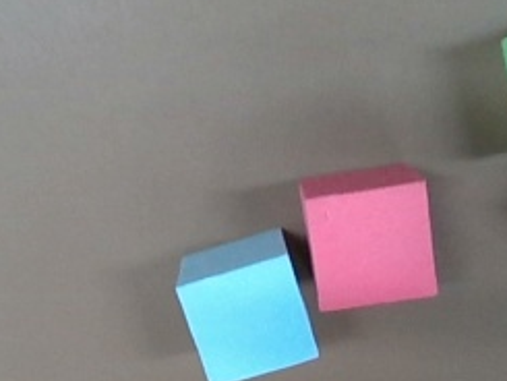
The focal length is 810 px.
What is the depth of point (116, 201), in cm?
46.2
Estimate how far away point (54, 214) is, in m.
0.47
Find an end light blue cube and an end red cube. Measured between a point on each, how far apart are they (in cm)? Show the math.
End light blue cube: at (247, 305), depth ≈ 41.6 cm
End red cube: at (367, 239), depth ≈ 40.6 cm
Gap across the image ≈ 6.9 cm
Depth gap = 41.6 - 40.6 = 1.0 cm
Distance = sqrt(gap across the image^2 + depth gap^2) = sqrt(6.9^2 + 1.0^2) = 7.0 cm
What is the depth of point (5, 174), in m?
0.46
